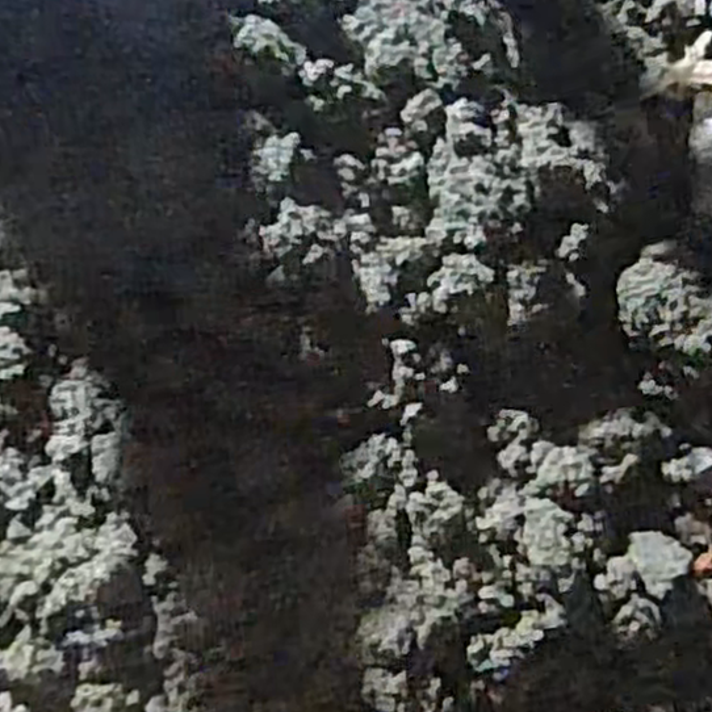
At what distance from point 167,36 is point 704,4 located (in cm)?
22.0

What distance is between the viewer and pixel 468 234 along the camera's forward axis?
34.9 cm

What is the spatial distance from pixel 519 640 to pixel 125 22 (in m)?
0.267

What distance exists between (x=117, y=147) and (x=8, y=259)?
0.056 m

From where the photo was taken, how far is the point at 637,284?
372 mm

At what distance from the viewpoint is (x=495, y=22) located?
0.360 m

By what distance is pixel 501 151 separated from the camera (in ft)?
1.166

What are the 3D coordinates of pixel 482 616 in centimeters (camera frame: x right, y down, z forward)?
(4.8, 9.5, 35.9)

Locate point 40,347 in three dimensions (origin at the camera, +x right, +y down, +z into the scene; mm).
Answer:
(-109, -4, 359)

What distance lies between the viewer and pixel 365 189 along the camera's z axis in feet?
1.155

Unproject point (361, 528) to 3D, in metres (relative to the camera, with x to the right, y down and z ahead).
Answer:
(0.004, 0.062, 0.358)

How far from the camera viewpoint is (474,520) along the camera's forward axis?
362 mm

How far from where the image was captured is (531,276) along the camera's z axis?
35.6 cm

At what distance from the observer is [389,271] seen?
345 millimetres

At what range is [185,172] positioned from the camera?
38.0 centimetres

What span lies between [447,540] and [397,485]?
1.10 inches
